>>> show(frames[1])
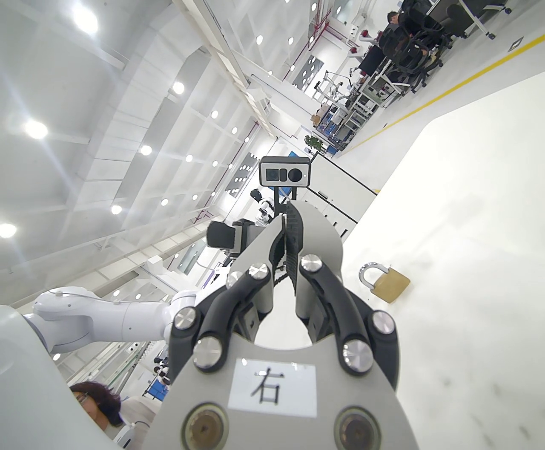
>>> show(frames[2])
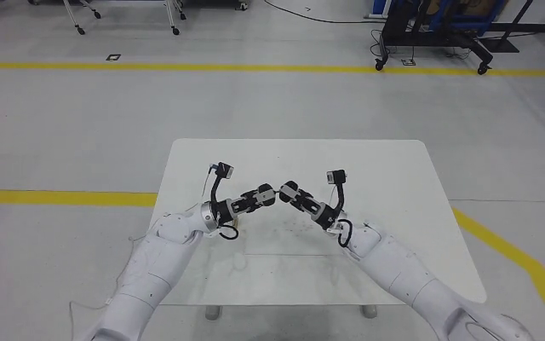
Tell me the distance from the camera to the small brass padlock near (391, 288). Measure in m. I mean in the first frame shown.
0.3 meters
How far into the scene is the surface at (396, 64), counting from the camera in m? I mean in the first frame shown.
3.2 meters
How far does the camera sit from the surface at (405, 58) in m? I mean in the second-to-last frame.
3.1 meters
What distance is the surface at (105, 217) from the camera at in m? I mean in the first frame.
3.7 meters
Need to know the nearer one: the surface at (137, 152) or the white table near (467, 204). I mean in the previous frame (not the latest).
The white table near (467, 204)
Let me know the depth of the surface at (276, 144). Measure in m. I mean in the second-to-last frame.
6.0 meters
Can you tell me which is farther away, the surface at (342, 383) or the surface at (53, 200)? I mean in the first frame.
The surface at (53, 200)
